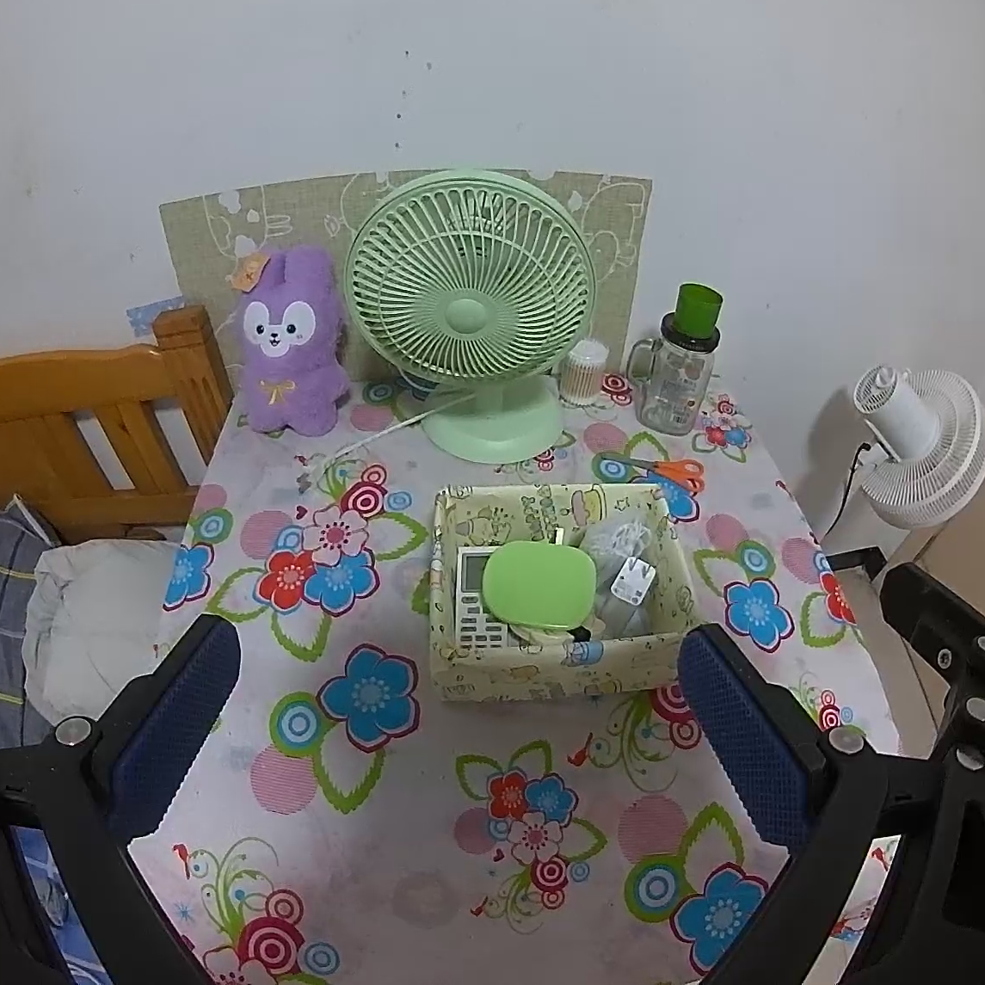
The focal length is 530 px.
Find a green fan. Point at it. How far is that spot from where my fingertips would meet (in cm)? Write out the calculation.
Where the fingertips would meet: at (454, 605), depth: about 13.1 cm
Green fan: at (470, 280), depth: about 39.7 cm
Forward = object depth - fingertip depth = 39.7 - 13.1 = 26.6 cm
Right of the fingertips: about 1.2 cm
Down from the fingertips: about -18.3 cm
Straight-line distance = sqrt(forward^2 + right^2 + down^2) = sqrt(26.6^2 + 1.2^2 + (-18.3)^2) = 32.3 cm
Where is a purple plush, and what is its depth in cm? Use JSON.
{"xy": [293, 384], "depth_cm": 59.1}
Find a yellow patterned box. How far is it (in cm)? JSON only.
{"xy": [470, 517], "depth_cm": 45.8}
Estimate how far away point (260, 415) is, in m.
0.62
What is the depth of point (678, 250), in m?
0.61
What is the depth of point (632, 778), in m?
0.35
